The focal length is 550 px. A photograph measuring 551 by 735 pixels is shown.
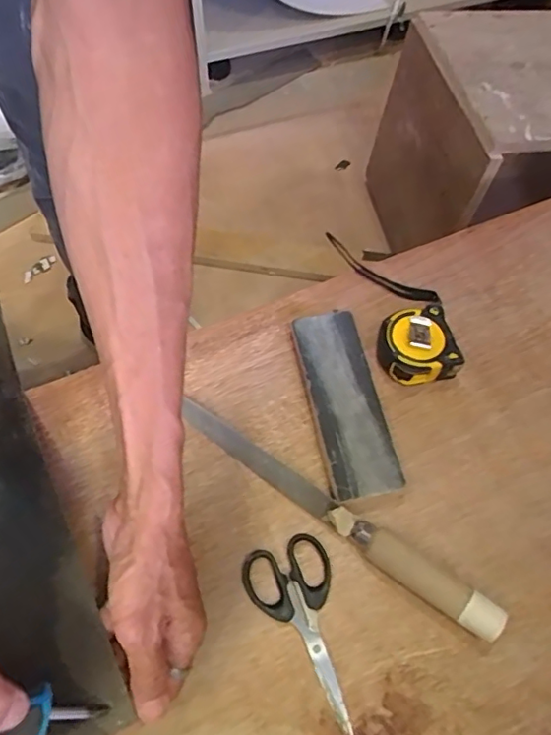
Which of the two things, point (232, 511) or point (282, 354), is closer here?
point (232, 511)

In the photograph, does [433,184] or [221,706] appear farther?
[433,184]

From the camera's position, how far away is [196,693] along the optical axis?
39.3 centimetres

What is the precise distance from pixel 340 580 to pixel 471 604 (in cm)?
9.7

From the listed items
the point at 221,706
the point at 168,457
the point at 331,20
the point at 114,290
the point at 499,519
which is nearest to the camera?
the point at 114,290

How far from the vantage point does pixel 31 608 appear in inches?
14.85

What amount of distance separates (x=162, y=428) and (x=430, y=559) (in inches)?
9.47

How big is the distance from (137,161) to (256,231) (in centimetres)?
88.9

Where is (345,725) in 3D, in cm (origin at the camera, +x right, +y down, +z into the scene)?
(4.9, 24.7, 38.3)

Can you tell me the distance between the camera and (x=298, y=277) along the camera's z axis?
1.033 metres

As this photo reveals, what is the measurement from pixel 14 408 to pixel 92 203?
0.279m

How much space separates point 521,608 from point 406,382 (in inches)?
8.13

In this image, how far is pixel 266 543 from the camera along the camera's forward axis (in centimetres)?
44.6

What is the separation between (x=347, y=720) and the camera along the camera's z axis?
384 mm

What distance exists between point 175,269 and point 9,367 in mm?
318

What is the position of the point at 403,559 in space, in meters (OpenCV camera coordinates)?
(0.097, 0.145, 0.420)

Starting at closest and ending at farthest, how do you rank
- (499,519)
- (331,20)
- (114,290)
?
(114,290) → (499,519) → (331,20)

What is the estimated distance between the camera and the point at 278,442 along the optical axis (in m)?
0.486

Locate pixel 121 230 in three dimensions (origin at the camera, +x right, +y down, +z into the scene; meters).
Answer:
(-0.076, -0.068, 0.275)

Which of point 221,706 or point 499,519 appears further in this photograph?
point 499,519

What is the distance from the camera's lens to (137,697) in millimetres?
332

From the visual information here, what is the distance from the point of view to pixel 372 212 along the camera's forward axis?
1181 millimetres

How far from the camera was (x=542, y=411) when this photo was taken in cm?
52.6
